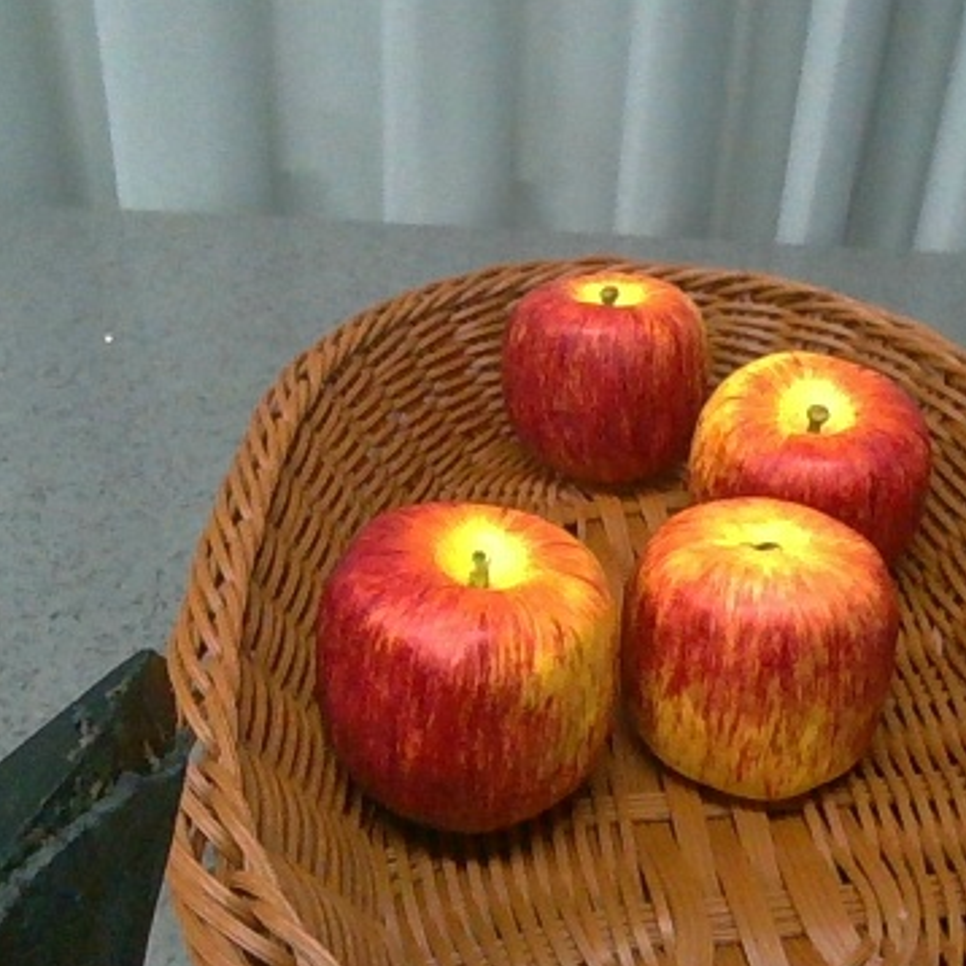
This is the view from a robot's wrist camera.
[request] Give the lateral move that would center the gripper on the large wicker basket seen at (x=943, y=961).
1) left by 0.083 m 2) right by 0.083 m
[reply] 2) right by 0.083 m
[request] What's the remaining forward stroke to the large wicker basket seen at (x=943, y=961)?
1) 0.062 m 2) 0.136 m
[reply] 1) 0.062 m
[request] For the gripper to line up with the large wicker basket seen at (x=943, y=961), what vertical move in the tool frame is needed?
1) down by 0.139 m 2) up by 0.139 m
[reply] 1) down by 0.139 m
